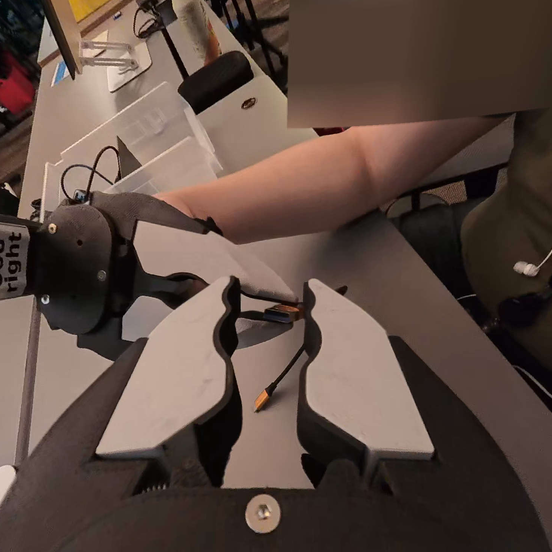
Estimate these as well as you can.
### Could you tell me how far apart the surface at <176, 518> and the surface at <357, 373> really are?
Around 52 mm

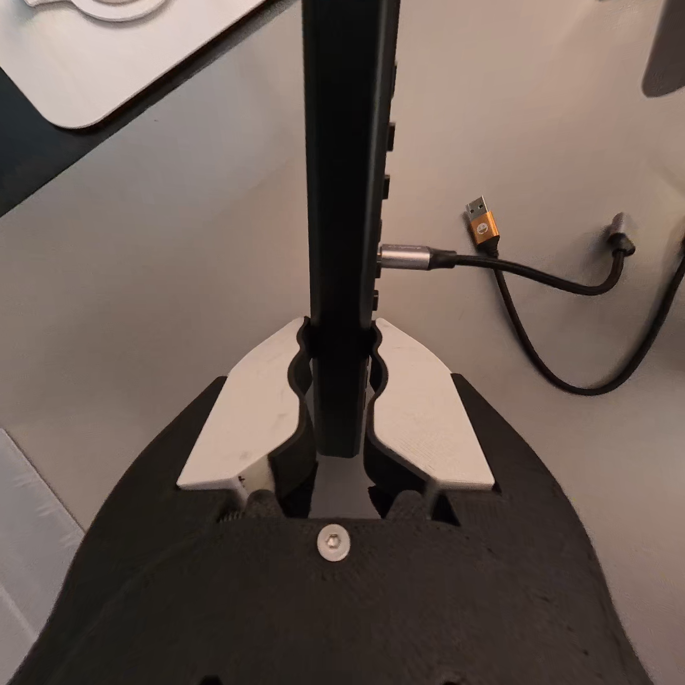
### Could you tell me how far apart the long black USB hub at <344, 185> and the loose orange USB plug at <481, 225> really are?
Around 151 mm

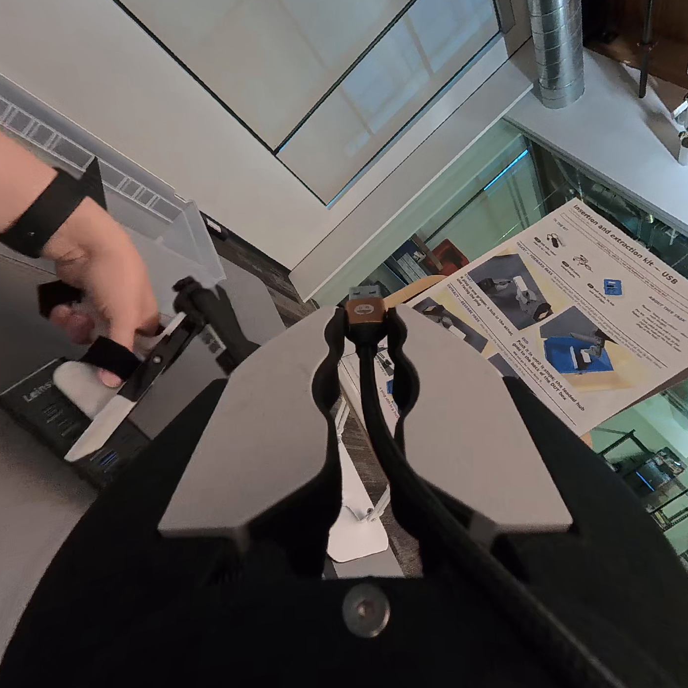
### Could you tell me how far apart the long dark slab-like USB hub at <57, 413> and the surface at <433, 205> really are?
Around 3781 mm

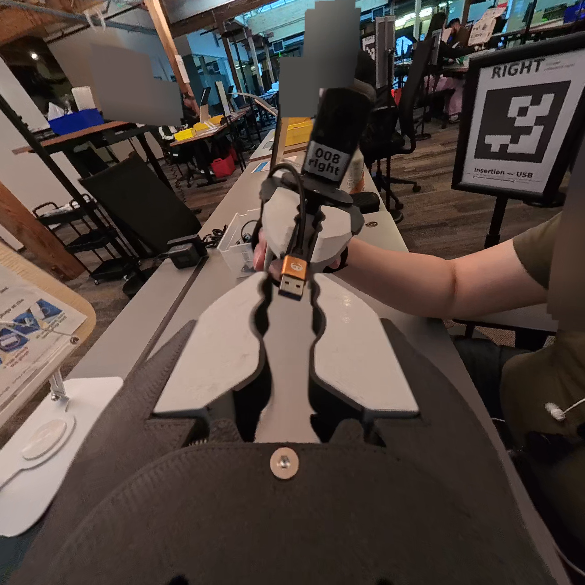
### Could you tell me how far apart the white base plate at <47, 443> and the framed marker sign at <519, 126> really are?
Around 1126 mm

